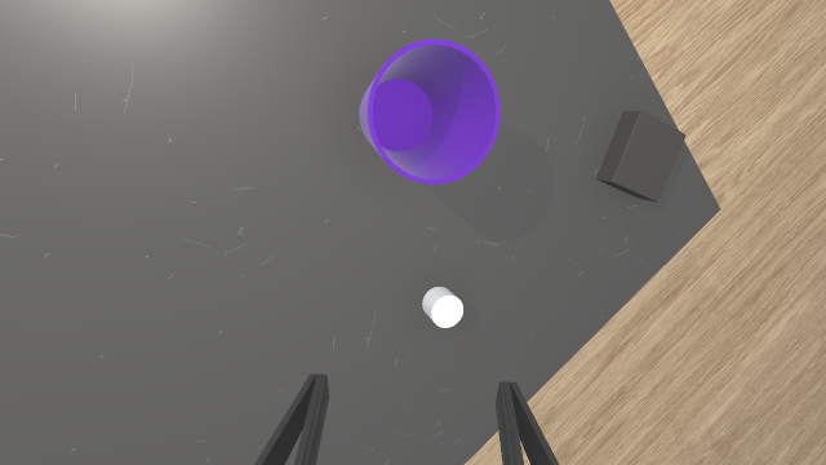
Query: Which is nearer to the fingers' tips: the box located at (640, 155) or the cylinder?
Result: the cylinder
Query: am i left of pixel (392, 353)
Yes or no?
Result: no
Query: how far do I still have to push forward to be even with the cup
Answer in millimetres.
Result: 274 mm
Query: Robot, how far forward along the tool axis is pixel (662, 167) from your fingertips? Answer in millimetres.
Result: 305 mm
